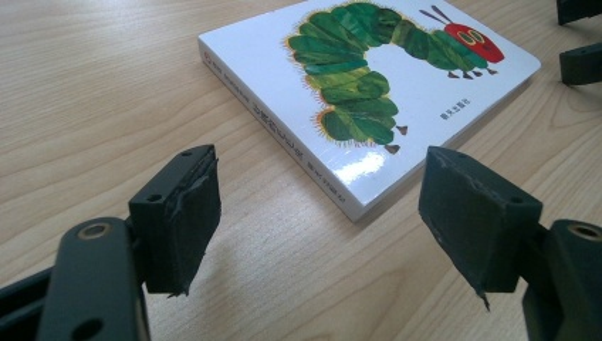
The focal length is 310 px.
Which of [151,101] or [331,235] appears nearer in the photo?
[331,235]

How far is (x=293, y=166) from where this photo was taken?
147 mm

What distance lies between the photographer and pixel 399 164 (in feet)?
0.448

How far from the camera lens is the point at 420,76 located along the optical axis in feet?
0.565

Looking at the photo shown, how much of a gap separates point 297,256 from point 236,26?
0.434 feet

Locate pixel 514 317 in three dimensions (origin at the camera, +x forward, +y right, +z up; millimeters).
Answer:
(120, 84, -58)

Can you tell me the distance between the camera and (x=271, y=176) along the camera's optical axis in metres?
0.142

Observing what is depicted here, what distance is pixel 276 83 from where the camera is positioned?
0.505 ft

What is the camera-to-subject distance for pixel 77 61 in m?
0.168

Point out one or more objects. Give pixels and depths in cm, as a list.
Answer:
- book [369, 91]: 15.9 cm

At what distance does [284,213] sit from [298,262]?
0.022 metres

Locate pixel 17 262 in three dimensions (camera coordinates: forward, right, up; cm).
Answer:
(11.1, -10.3, -3.3)

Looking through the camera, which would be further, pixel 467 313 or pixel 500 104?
pixel 500 104

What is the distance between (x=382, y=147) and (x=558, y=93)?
0.152m

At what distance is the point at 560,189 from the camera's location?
0.516ft

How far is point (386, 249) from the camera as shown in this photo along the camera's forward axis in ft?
0.425

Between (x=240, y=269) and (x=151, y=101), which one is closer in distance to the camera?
(x=240, y=269)

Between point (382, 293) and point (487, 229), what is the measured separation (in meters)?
0.063
